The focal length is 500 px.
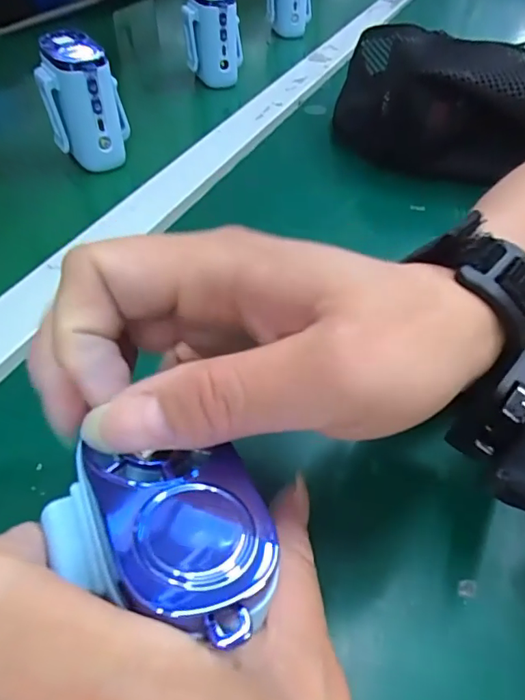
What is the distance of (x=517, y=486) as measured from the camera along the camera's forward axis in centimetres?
15.9

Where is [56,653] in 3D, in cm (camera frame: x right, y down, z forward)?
(-3.5, 5.1, 8.5)

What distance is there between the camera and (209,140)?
43.4 cm

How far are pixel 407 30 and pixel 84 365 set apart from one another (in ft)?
1.370

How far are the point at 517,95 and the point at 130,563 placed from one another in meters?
0.380

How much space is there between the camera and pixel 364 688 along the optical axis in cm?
17.4

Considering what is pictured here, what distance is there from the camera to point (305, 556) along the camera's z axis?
0.459 feet

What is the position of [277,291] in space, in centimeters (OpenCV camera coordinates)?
(0.4, -1.4, 12.5)

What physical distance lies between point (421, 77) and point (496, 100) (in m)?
0.055

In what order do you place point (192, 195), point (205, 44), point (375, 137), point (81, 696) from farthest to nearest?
point (205, 44), point (375, 137), point (192, 195), point (81, 696)

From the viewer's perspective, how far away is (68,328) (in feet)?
0.411

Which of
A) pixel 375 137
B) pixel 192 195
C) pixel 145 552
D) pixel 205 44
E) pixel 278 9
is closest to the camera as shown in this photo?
pixel 145 552

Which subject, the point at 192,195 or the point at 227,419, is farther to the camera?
the point at 192,195

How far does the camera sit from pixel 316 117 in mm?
490

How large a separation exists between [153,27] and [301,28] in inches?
12.88

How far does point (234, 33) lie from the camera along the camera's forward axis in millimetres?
524

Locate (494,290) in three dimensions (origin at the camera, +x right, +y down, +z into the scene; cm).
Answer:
(7.0, -1.8, 15.3)

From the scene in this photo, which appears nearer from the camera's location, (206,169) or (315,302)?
(315,302)

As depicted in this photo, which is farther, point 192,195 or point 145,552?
point 192,195

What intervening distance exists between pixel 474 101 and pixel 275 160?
0.503ft

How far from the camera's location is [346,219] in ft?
1.264

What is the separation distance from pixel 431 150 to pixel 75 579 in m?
0.389

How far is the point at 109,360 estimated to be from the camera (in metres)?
0.130
